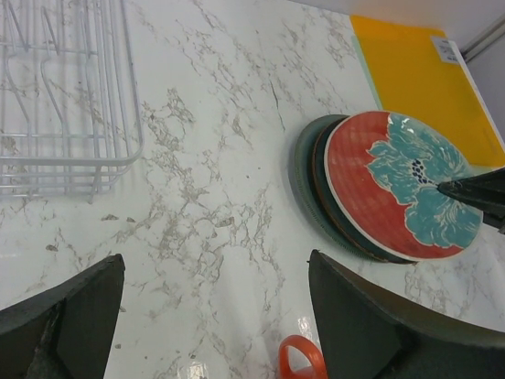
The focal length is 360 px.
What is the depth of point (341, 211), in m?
0.422
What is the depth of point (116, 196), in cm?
37.6
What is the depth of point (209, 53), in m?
0.500
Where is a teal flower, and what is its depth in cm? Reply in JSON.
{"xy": [418, 159], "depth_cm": 48.7}
